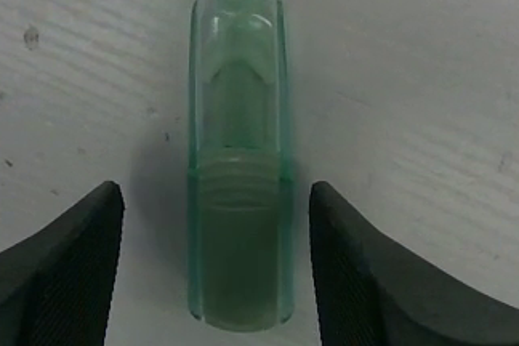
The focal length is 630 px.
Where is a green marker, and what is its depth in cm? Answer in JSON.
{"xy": [241, 165], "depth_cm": 14.3}
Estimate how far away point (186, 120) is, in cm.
15.3
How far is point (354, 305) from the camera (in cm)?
8.7
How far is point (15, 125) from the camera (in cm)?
15.7
